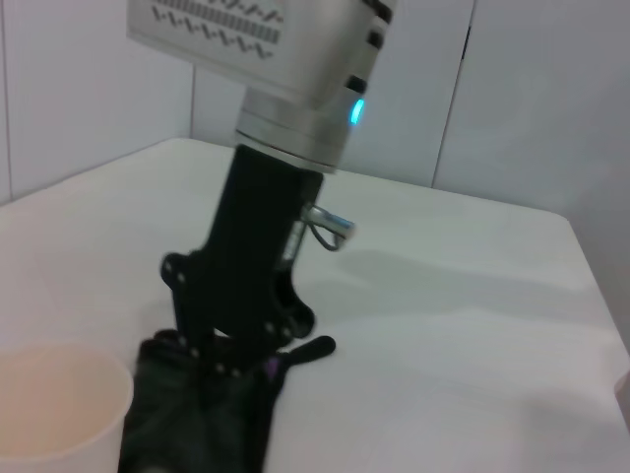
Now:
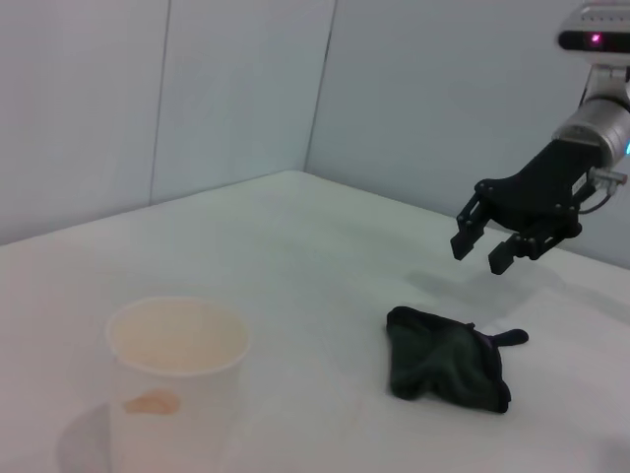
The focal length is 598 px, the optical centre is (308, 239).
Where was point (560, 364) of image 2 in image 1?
[471, 322]
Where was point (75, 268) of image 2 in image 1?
out of view
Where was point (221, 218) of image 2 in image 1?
[100, 206]
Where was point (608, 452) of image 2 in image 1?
[528, 415]
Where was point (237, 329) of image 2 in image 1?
[115, 374]
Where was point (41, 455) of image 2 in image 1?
out of view
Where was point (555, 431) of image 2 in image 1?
[475, 400]
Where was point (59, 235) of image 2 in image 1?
out of view
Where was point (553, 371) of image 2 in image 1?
[465, 332]
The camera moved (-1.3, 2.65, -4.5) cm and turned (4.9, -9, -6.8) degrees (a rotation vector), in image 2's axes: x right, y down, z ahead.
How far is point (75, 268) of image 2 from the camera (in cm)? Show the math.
In image 1: out of view, so can't triangulate
Depth by eye: about 51.7 cm
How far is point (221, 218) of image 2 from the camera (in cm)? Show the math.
In image 1: (100, 206)
Lens distortion: small
Corrected for the turn = (100, 206) rotated by (-4.9, 9, 6.8) degrees = (203, 240)
Parallax in y = 240 - 218 = 22 px
Pixels from centre = 240 - 239 = 1 px
Depth = (focal length * move down - pixels from centre * move ahead) / parallax = (598 * 2.65 - 1 * (-4.5)) / 22 = (1584.7 - (-4.5)) / 22 = 1589.2 / 22 = 72.2 cm
